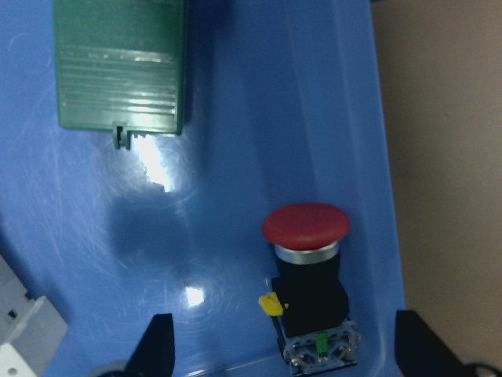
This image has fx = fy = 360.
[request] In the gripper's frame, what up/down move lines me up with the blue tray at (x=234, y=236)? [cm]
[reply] 3.3 cm up
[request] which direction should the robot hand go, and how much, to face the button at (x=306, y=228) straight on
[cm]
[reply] 1.0 cm to the right; 4.2 cm up
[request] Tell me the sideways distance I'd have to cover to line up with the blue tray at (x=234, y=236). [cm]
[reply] 2.2 cm to the left
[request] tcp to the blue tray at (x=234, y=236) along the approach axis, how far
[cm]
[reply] about 2.2 cm
